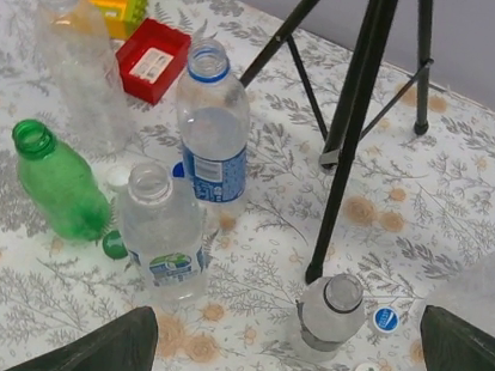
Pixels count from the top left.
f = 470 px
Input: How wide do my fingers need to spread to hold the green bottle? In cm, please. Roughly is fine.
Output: 6
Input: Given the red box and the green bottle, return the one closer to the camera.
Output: green bottle
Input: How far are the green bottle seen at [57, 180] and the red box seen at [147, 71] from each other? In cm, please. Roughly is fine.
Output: 26
